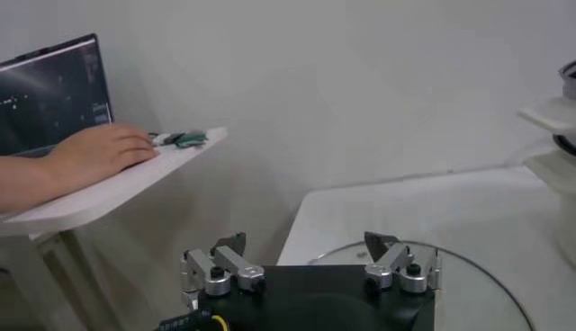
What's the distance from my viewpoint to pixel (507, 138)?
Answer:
Seen from the camera, pixel (507, 138) lies at a depth of 58.2cm.
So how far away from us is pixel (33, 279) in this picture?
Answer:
Pixel (33, 279) has a depth from the camera of 67.6cm.
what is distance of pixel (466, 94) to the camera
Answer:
The depth of pixel (466, 94) is 57.3cm.
